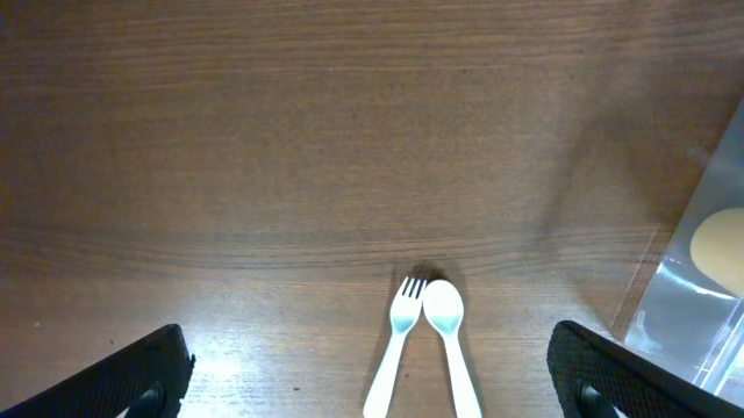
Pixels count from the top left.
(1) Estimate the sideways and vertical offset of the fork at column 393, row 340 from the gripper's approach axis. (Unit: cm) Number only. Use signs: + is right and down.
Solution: 1.8, 18.1
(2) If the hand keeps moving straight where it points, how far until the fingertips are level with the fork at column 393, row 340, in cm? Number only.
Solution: 18.0
